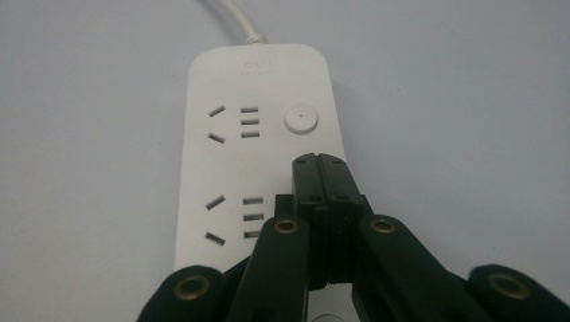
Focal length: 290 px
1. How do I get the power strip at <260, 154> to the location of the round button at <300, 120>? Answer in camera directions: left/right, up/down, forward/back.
right: 0.017 m, up: 0.015 m, forward: 0.006 m
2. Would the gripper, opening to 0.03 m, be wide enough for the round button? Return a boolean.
true
